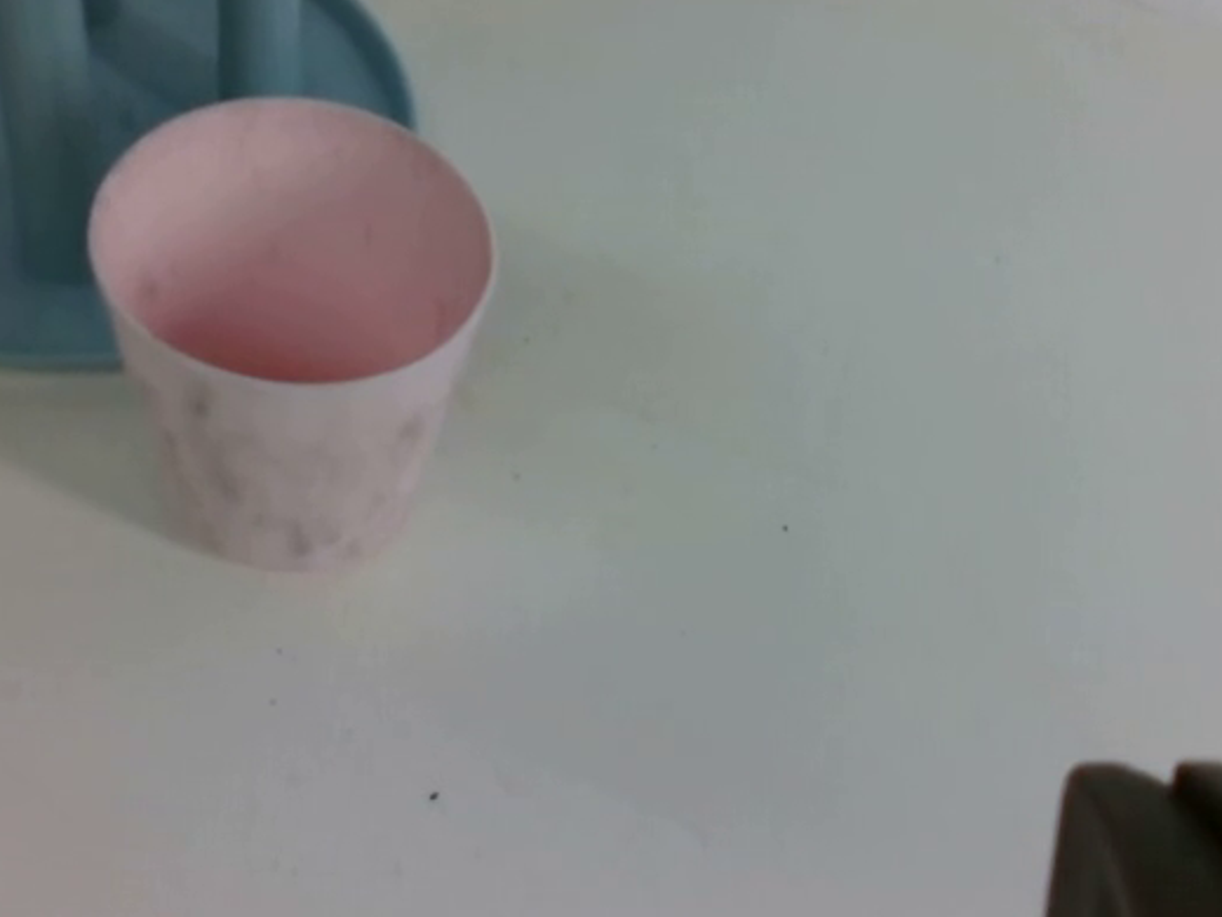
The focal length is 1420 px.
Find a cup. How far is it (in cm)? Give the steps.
Pixel: (294, 257)
Endpoints: (245, 99), (385, 541)
Apparent span = sqrt((385 - 245)^2 + (541 - 99)^2) = 464 px
True span: about 10.3 cm
Depth = focal length * true span / apparent span = 1420 * 10.3 / 464 = 31.5 cm
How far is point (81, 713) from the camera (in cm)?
30.6
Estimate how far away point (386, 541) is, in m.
0.342
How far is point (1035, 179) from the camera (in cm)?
48.2
